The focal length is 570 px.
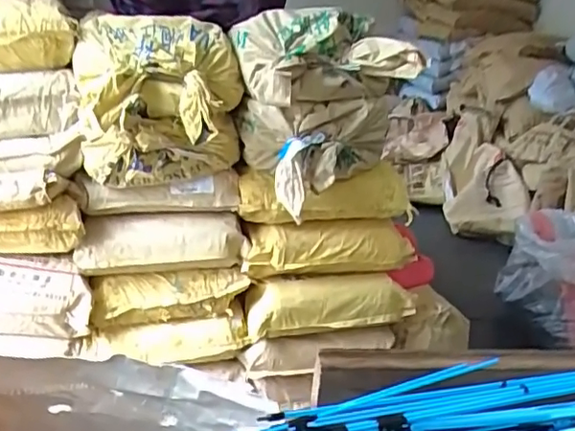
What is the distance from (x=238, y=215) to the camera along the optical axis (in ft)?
4.637

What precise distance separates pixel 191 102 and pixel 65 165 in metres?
0.316

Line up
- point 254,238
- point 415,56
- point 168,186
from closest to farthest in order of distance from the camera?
point 415,56
point 168,186
point 254,238

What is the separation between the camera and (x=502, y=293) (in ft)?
7.503

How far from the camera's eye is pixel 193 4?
1349mm

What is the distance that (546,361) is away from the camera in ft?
1.568

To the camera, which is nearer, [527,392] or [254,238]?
[527,392]

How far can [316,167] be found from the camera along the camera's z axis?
131.5 centimetres

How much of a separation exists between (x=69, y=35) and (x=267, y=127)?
0.464m

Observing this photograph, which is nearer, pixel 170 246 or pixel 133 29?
pixel 133 29

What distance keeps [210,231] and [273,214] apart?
0.157 meters

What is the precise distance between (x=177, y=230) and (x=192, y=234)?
0.036m

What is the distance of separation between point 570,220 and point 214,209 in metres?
1.568

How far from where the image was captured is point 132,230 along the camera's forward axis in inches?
52.69

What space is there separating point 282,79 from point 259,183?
0.823 feet

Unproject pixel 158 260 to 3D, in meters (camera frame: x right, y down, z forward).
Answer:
(-0.312, 0.108, 1.357)

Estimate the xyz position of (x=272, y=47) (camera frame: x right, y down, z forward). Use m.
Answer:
(-0.034, -0.372, 1.260)

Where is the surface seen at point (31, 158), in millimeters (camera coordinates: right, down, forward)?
(-550, -123, 1179)

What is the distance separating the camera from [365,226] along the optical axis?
1.439 metres

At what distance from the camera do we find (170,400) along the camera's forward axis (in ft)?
2.239

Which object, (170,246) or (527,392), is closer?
(527,392)

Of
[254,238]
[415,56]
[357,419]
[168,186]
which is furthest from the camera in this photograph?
[254,238]

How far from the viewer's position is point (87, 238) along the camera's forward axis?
4.149 feet
